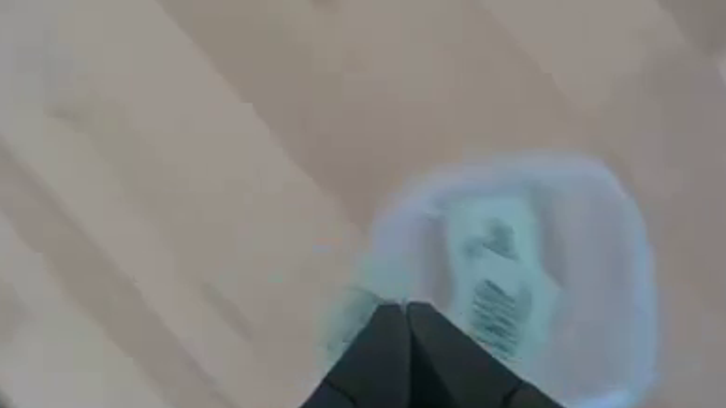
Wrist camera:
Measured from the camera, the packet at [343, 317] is 25.3 cm away.
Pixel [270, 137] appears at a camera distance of 25.0 cm.
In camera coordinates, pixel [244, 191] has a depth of 25.4 cm.
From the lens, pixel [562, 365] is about 24.2 cm away.
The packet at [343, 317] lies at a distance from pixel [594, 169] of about 11.5 cm.
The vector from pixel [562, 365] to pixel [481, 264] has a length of 5.2 cm.
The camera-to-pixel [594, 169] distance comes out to 23.4 cm.
